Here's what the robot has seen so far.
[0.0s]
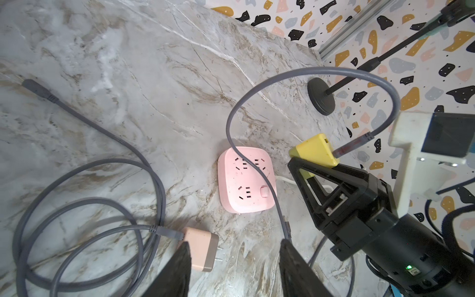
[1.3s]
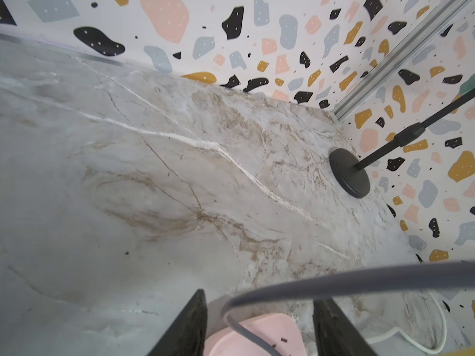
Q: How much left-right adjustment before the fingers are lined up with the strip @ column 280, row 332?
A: Right: 2.0 centimeters
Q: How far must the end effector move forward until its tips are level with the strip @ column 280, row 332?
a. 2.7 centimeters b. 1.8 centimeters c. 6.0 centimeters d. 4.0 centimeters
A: d
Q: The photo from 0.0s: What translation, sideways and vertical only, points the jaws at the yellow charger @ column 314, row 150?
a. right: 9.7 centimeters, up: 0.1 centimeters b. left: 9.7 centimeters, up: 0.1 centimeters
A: a
